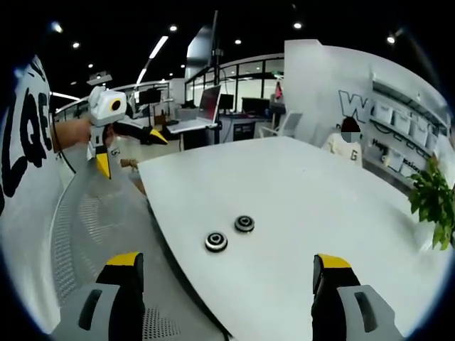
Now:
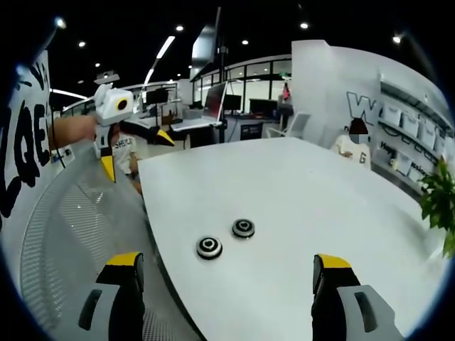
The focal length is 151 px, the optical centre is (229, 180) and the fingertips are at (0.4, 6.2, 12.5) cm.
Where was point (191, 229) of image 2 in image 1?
[196, 226]
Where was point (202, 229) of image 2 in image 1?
[206, 225]
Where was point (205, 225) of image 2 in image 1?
[208, 222]
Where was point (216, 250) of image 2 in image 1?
[222, 244]
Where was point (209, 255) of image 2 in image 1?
[216, 248]
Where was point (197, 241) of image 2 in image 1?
[205, 236]
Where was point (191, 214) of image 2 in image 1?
[195, 212]
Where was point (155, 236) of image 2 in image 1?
[164, 232]
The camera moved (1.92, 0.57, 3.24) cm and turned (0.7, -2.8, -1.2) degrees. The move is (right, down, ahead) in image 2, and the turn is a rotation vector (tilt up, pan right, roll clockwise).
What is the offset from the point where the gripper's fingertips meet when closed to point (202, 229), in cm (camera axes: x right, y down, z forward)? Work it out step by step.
In image 1: (206, 225)
Lens distortion: too large to triangulate
Depth by eye ≈ 28.3 cm
Right of the camera ≈ -5.3 cm
Down from the camera ≈ 9.5 cm
From the fingertips = (right, down, depth) - fingertips = (-5.3, 9.5, 28.3) - (0.4, 6.2, 12.5) = (-5.7, 3.3, 15.8) cm
Would the fingertips close on that exact spot? no
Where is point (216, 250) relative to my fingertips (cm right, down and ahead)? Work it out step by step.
In image 1: (222, 244)
Lens distortion: too large to triangulate
Depth by eye ≈ 22.3 cm
Right of the camera ≈ -2.1 cm
Down from the camera ≈ 11.1 cm
From the fingertips = (right, down, depth) - fingertips = (-2.1, 11.1, 22.3) - (0.4, 6.2, 12.5) = (-2.5, 4.9, 9.8) cm
Would the fingertips close on that exact spot? no
